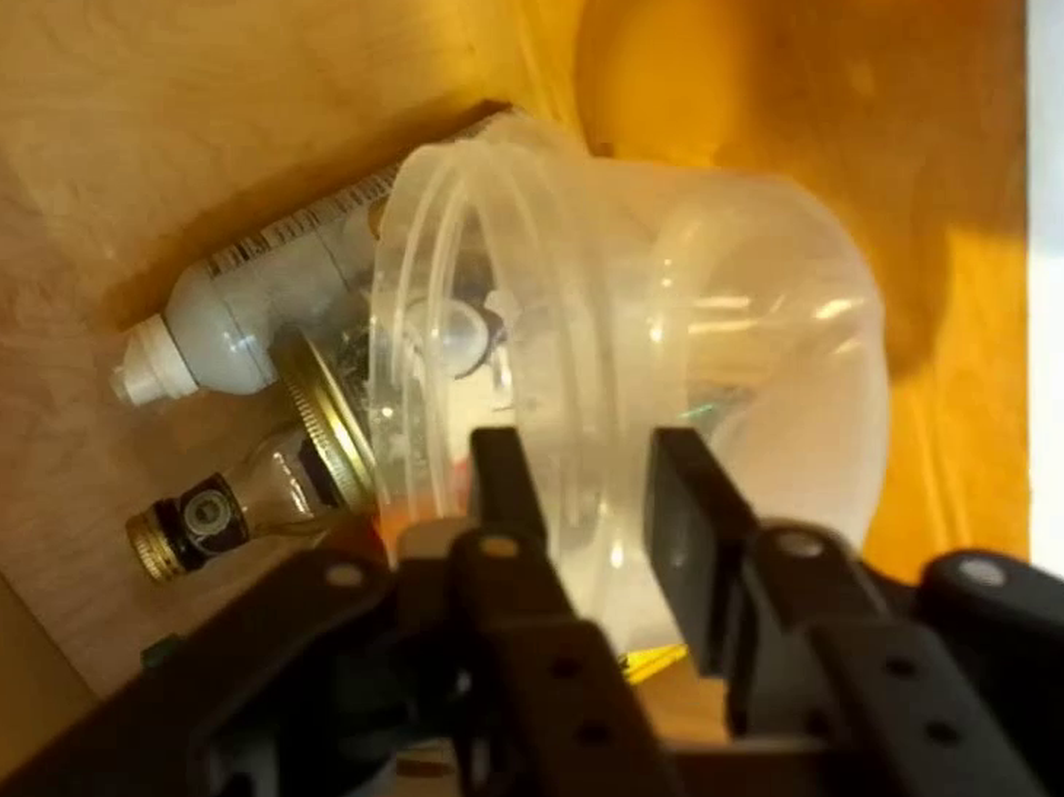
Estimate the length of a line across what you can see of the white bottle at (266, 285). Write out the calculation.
True size ~ 11.7 cm
Endpoints: (162, 398), (366, 178)
Apparent size = sqrt((366 - 162)**2 + (398 - 178)**2) = 300 px
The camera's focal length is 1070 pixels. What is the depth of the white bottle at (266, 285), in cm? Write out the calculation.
Distance = focal length * true size / apparent size = 1070 * 11.7 / 300 = 41.7 cm
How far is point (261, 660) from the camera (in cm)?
10.4
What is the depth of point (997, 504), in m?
0.258
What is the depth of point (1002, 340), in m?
0.230
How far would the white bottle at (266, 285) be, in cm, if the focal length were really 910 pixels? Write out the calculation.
Distance = focal length * true size / apparent size = 910 * 11.7 / 300 = 35.5 cm
